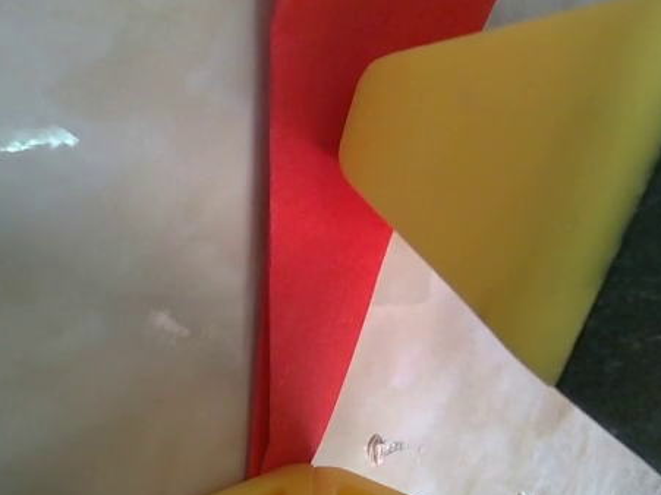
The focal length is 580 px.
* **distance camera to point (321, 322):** 88 mm
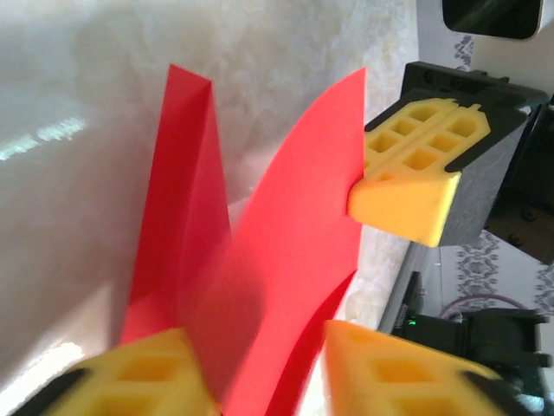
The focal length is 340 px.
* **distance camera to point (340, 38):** 250 mm
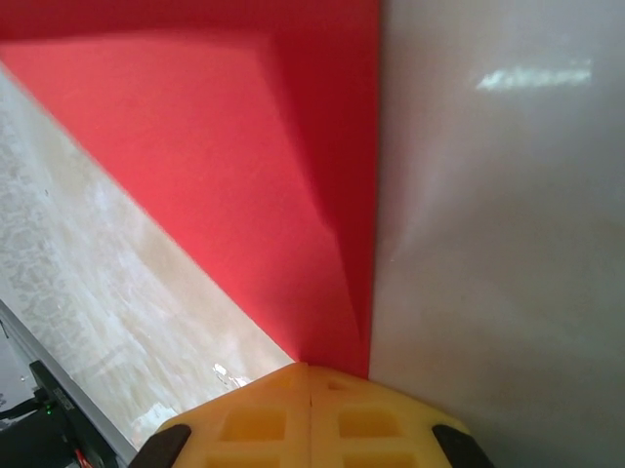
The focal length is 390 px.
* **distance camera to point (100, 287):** 178 mm
